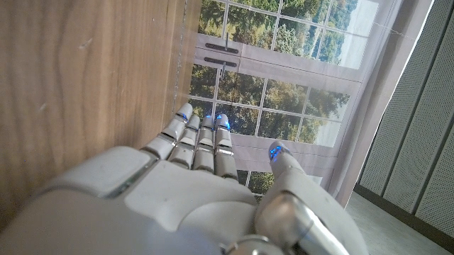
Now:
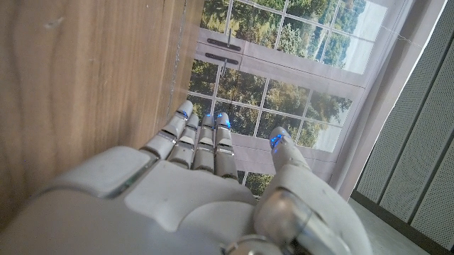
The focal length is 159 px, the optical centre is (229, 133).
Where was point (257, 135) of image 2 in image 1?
[259, 134]
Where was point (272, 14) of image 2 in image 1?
[267, 16]
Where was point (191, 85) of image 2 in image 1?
[192, 89]
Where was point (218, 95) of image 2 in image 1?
[218, 97]
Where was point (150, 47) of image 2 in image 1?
[156, 56]
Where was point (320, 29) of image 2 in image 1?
[315, 28]
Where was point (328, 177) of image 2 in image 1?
[330, 171]
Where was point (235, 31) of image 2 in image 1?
[232, 34]
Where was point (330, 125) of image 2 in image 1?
[329, 121]
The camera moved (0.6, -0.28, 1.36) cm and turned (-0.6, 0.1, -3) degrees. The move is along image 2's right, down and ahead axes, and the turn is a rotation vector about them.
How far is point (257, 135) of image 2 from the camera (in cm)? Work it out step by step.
Same point in image 1: (259, 134)
Lens distortion: small
With the camera's turn undone = (259, 134) rotated by (0.6, -0.1, 3) degrees = (259, 134)
Parallax in x = 259 - 257 = 2 px, too small to triangulate
Estimated depth ~ 67.8 cm
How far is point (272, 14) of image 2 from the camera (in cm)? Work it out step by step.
Same point in image 1: (267, 16)
Lens distortion: small, but non-square pixels can throw off triangulation
Estimated depth ~ 57.5 cm
